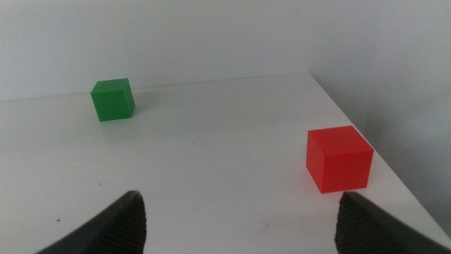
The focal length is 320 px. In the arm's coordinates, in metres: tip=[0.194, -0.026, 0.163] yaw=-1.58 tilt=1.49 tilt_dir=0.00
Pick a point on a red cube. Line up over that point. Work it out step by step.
Red cube: at (338, 159)
Where the gripper would land: below the image
Gap right in the image: about 0.096 m
Gap up in the image: about 0.181 m
Image right, in the arm's axes = (cos(yaw), sin(yaw)) = (cos(-1.58), sin(-1.58)) = (-0.009, -1.000)
Image up, in the arm's axes = (-sin(yaw), cos(yaw)) = (1.000, -0.009)
Move = gap right * image right + gap up * image up = 0.096 * (-0.009, -1.000) + 0.181 * (1.000, -0.009) = (0.180, -0.098) m
Target = tip + move = (0.194, -0.026) + (0.180, -0.098) = (0.374, -0.124) m
Distance to move = sqrt(0.180^2 + (-0.098)^2) = 0.205 m
Lined up before moving (within 0.02 m)? 0.205 >= 0.02, so no
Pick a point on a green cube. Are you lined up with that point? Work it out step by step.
Green cube: at (113, 99)
Where the gripper would land: below the image
Gap right in the image: about -0.194 m
Gap up in the image: about 0.383 m
Image right, in the arm's axes = (cos(yaw), sin(yaw)) = (cos(-1.58), sin(-1.58)) = (-0.009, -1.000)
Image up, in the arm's axes = (-sin(yaw), cos(yaw)) = (1.000, -0.009)
Move = gap right * image right + gap up * image up = -0.194 * (-0.009, -1.000) + 0.383 * (1.000, -0.009) = (0.385, 0.191) m
Target = tip + move = (0.194, -0.026) + (0.385, 0.191) = (0.579, 0.165) m
Distance to move = sqrt(0.385^2 + 0.191^2) = 0.430 m
Lined up (within 0.02 m)? 0.430 >= 0.02, so no
